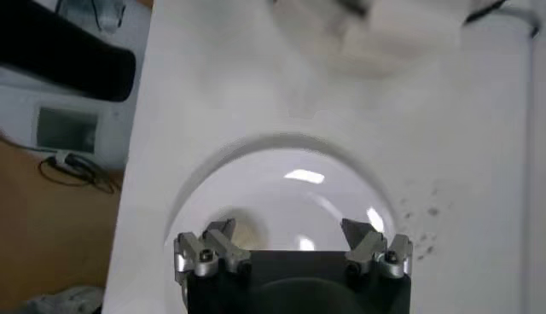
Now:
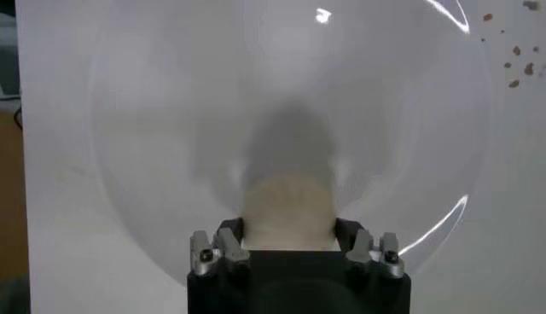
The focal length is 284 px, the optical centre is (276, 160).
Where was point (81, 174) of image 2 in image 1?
[143, 284]
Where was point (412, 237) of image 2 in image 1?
out of view
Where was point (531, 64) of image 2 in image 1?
[433, 244]
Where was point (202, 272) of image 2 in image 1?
on the gripper
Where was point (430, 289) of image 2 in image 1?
out of view
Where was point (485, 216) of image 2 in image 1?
out of view
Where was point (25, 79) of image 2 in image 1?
[120, 219]
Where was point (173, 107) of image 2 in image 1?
hidden
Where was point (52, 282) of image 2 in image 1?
out of view
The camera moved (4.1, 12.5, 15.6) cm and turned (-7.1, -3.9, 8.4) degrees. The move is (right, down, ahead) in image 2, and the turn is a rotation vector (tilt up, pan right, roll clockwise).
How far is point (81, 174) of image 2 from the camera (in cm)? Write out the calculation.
Same point in image 1: (143, 284)
Lens distortion: small
With the camera's turn undone = (143, 284) rotated by (7.1, 3.9, -8.4) degrees = (187, 257)
Parallax in x = 187 - 81 = 106 px
Pixels from centre = 187 - 276 = -89 px
Depth = (focal length * move right - pixels from centre * move ahead) / parallax = (284 * 4.1 - (-89) * 15.6) / 106 = (1164.4 - (-1388.4)) / 106 = 2552.8 / 106 = 24.1 cm
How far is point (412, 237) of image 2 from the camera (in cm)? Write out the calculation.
Same point in image 1: out of view, so can't triangulate
Depth by eye ~ 24.7 cm
